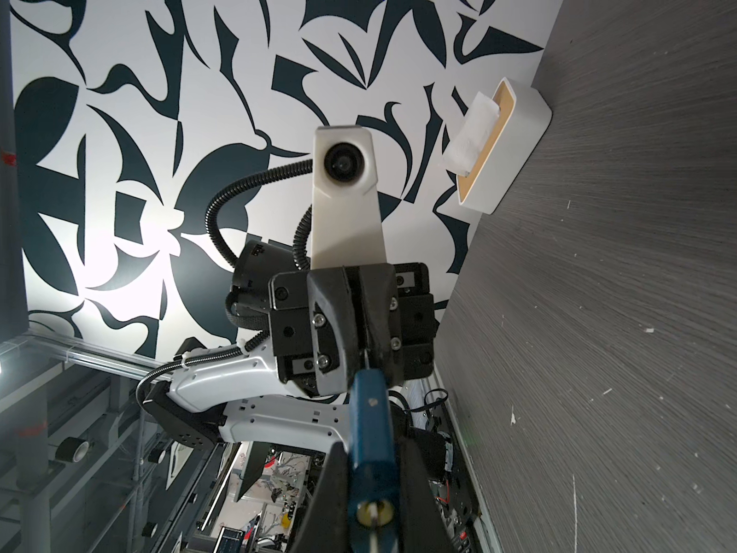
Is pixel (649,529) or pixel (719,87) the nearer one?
pixel (649,529)
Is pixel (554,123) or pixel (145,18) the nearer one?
pixel (554,123)
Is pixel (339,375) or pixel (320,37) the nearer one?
pixel (339,375)
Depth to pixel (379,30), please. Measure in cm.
58.3
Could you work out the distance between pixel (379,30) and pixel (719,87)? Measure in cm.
52.0
